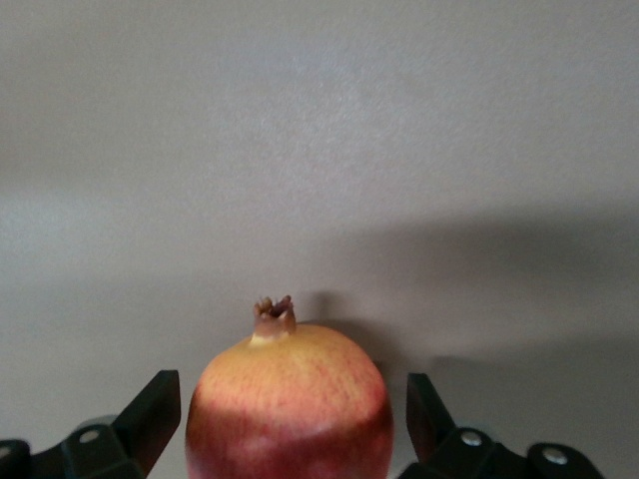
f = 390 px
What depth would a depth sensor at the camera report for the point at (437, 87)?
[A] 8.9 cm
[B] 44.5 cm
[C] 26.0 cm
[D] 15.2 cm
D
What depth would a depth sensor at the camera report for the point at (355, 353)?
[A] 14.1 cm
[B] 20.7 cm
A
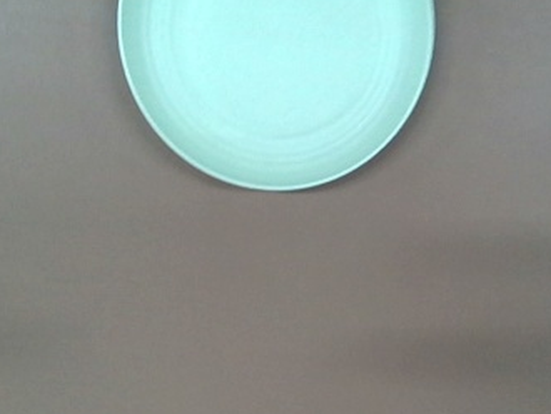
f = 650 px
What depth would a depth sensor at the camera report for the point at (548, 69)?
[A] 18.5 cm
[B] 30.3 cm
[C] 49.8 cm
C
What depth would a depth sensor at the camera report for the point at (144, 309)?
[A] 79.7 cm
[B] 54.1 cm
B
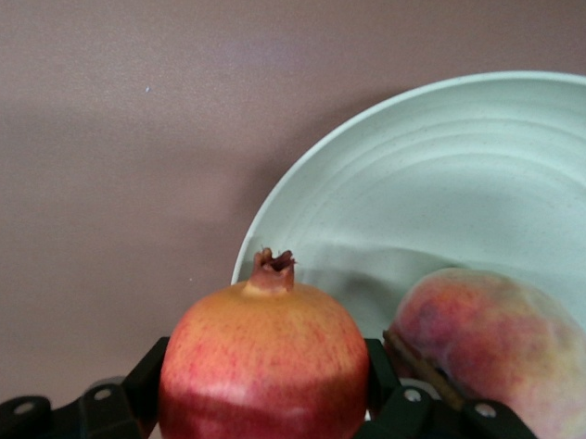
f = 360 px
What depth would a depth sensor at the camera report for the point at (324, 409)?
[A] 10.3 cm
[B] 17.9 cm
A
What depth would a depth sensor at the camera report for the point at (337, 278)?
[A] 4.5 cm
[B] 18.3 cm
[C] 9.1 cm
B
